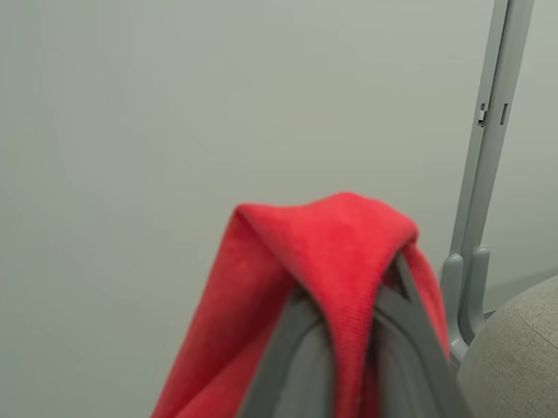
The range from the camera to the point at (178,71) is 50 centimetres.
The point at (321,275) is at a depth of 8 centimetres.
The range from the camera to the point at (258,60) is 52 centimetres.
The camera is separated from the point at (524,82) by 71 centimetres.
